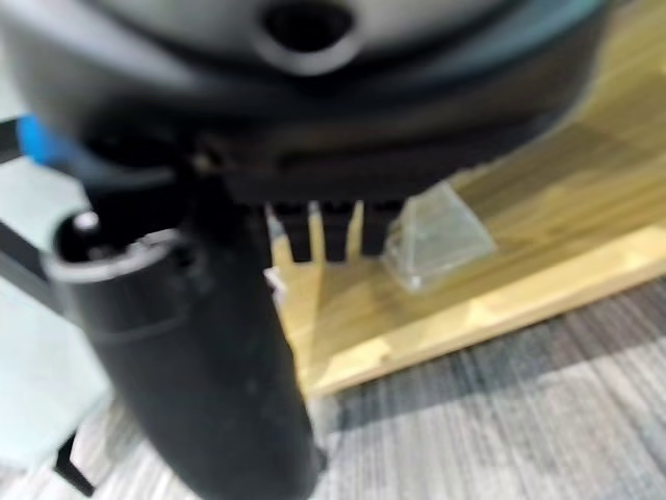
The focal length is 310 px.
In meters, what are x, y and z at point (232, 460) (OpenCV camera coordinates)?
(-0.021, 0.042, 0.066)

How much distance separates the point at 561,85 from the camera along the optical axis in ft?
0.15

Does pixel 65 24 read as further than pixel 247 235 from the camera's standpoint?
No

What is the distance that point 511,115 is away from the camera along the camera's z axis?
48 millimetres

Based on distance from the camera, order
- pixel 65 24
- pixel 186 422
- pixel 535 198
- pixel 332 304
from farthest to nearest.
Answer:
pixel 332 304 → pixel 535 198 → pixel 186 422 → pixel 65 24

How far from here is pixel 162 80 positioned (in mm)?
41

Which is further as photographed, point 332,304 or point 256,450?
point 332,304

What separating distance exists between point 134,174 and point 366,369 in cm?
26.1

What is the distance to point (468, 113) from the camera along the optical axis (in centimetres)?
4.6

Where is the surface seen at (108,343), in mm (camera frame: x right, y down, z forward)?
(-35, 13, 50)

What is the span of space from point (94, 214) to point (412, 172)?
0.06 m

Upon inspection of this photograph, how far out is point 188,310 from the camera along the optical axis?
5.1 cm

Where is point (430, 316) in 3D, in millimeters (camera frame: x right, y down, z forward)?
(84, 47, 269)

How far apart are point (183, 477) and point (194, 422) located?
19mm

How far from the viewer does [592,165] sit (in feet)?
0.86

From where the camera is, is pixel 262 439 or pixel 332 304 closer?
pixel 262 439

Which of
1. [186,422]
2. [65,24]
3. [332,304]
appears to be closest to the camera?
[65,24]

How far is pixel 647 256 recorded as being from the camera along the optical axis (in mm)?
189

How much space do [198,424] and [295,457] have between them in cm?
2.8

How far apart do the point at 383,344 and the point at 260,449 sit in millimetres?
229

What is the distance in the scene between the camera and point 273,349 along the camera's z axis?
2.61 inches

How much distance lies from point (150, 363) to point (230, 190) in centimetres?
3.3

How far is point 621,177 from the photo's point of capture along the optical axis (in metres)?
0.23
